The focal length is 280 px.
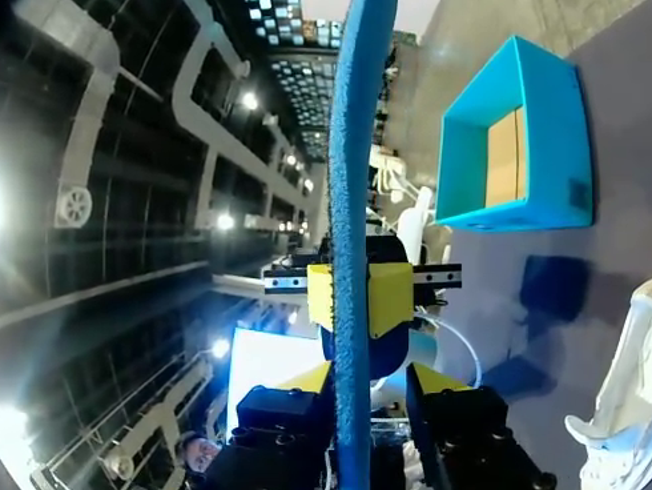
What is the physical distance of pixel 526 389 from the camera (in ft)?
1.174

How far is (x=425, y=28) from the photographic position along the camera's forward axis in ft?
14.130

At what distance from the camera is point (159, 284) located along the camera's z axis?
4929mm

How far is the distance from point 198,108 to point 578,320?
6.356 m

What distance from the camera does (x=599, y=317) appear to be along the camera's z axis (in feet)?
0.760

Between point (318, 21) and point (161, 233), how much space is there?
5707 millimetres

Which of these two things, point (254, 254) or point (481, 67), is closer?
point (481, 67)

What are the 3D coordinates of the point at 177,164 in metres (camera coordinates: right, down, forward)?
(-3.041, -1.620, 4.936)

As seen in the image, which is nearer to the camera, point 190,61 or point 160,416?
point 190,61

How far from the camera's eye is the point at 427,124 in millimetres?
3905

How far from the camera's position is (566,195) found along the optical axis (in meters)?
0.268

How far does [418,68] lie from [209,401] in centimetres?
925.5

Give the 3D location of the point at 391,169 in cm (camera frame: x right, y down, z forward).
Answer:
(65.2, -77.3, 272.9)

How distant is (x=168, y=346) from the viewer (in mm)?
5154

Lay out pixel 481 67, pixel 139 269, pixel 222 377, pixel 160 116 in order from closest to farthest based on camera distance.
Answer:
pixel 481 67
pixel 160 116
pixel 139 269
pixel 222 377

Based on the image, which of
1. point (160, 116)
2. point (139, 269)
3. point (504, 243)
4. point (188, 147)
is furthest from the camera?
point (188, 147)

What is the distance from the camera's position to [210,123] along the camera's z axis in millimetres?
5468

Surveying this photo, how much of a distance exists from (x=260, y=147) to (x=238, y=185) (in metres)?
1.385

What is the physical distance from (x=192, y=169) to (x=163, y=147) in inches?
38.69

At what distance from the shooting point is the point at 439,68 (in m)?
3.468

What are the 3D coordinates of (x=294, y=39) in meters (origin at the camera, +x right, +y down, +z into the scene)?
(-1.042, -5.228, 5.743)

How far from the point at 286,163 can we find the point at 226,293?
3882 mm
